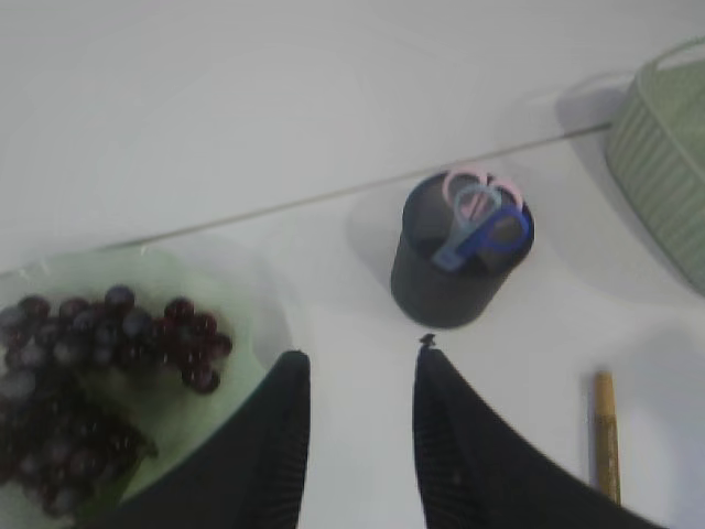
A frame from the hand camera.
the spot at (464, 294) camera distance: 0.353 m
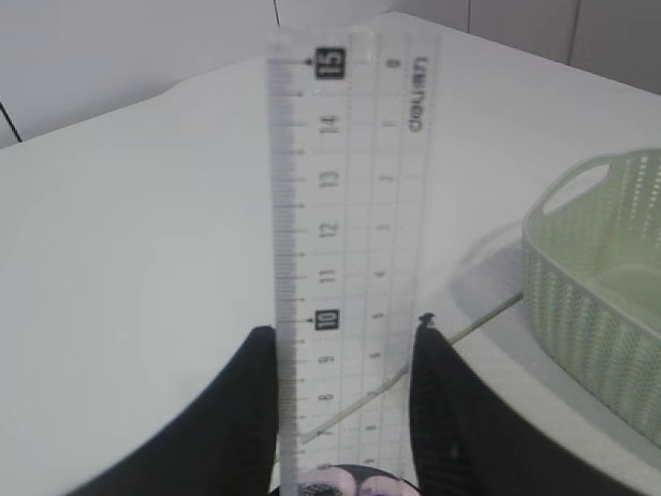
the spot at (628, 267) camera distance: 0.396 m
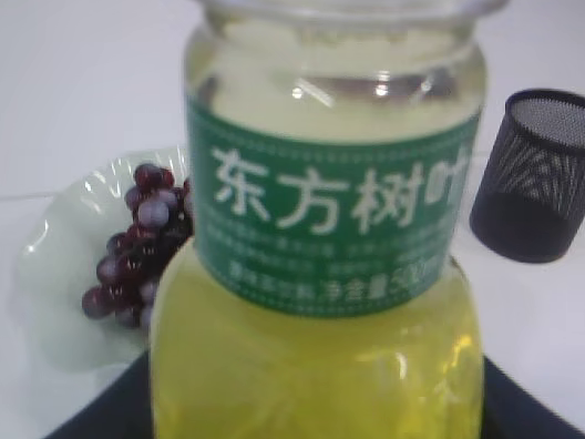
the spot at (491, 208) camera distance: 0.421 m
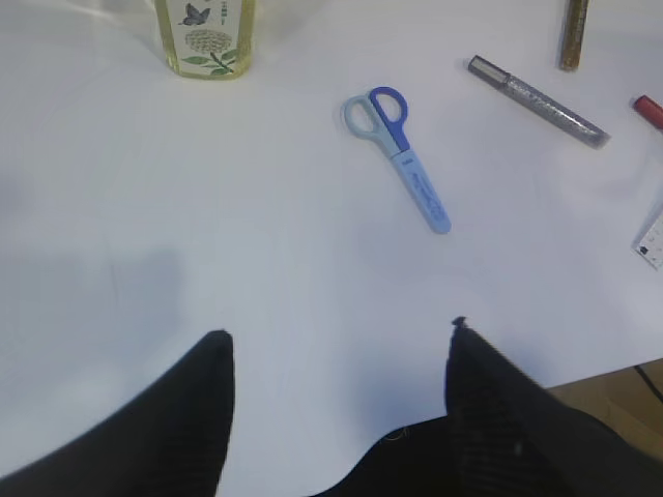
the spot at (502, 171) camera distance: 0.403 m
